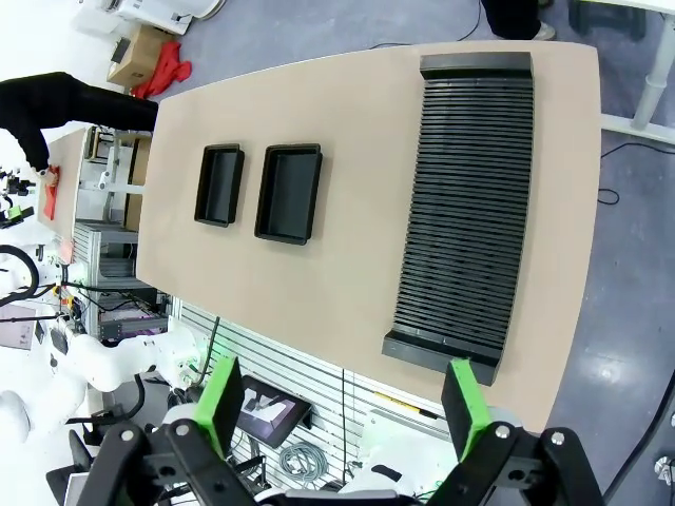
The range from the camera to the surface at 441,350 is 21.1 in.
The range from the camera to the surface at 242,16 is 85.9 in.
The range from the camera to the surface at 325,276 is 27.7 in.
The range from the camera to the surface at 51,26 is 87.3 in.
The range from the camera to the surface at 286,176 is 29.7 in.
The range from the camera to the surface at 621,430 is 41.2 in.
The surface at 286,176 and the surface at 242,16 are 85.5 in apart.
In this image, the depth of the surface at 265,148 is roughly 31.2 in.
